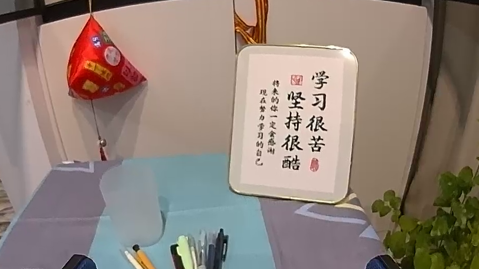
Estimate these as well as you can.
Input: Moving the frosted plastic cup away from the photo's centre by pushing: which side is the pusher on, left or right?
Output: right
Input: Pulling the frosted plastic cup toward the side edge of the photo it's farthest from: right or left?
Output: right
